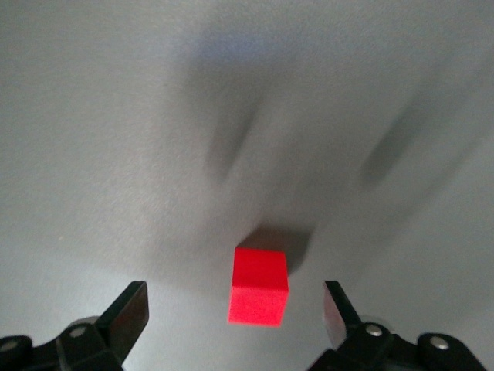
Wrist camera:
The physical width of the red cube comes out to 34 millimetres.
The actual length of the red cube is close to 49 millimetres.
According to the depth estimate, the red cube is 181 millimetres from the camera.
